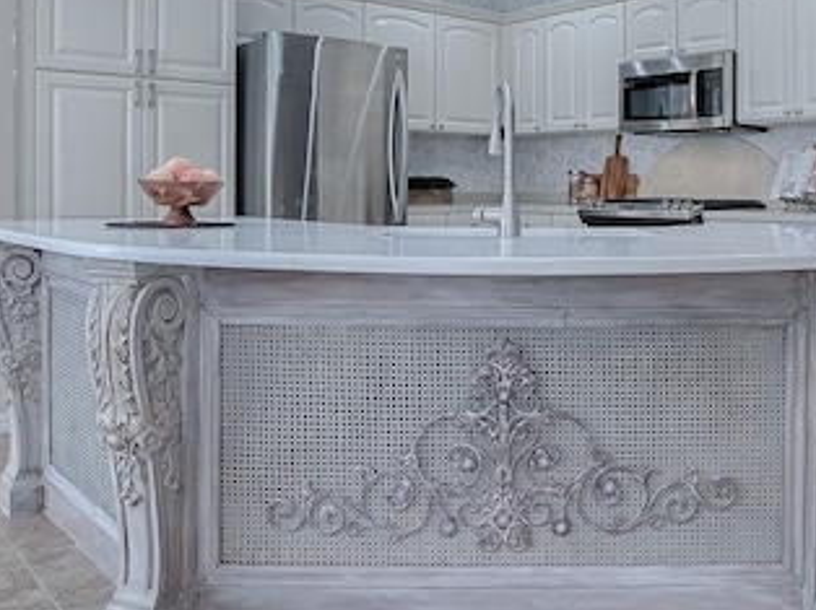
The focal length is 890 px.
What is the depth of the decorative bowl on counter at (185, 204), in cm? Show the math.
Edge pixels: (139, 184), (223, 186)
True size ≈ 23.6 cm
Size in pixels = √((223 - 139)² + (186 - 184)²) = 84 px
Depth = focal length × true size / size in pixels = 890 × 23.6 / 84 = 250.0 cm
